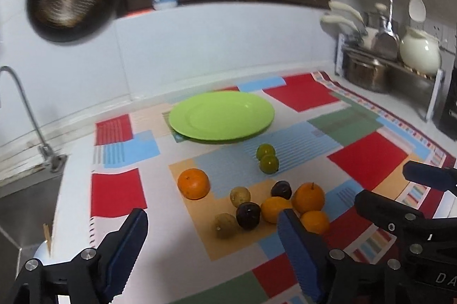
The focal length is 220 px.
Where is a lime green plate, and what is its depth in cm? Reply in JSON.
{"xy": [217, 115], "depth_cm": 45.9}
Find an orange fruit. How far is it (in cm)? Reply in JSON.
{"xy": [194, 185], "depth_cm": 26.8}
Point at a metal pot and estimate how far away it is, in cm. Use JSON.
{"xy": [365, 71], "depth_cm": 53.6}
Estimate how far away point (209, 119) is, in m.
0.45
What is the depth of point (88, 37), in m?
0.36
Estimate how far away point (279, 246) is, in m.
0.22
